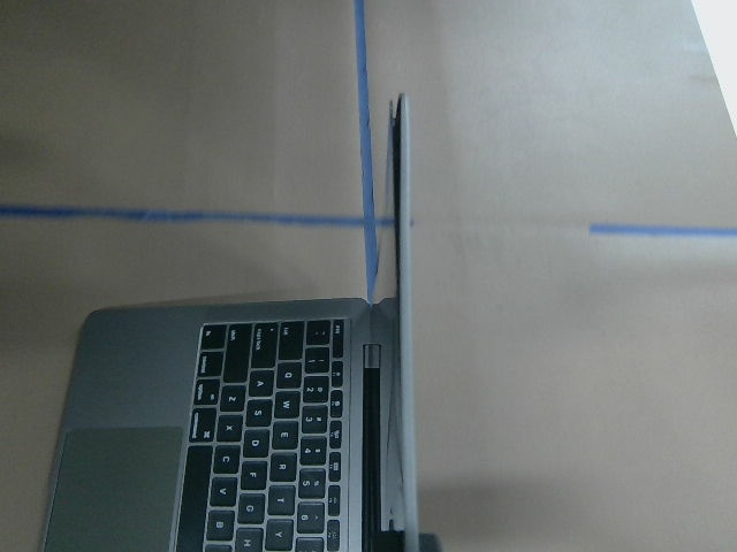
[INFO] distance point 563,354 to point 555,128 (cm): 22.8
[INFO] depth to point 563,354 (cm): 44.6
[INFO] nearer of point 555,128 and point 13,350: point 13,350
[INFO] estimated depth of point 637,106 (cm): 55.3
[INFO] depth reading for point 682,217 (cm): 51.3
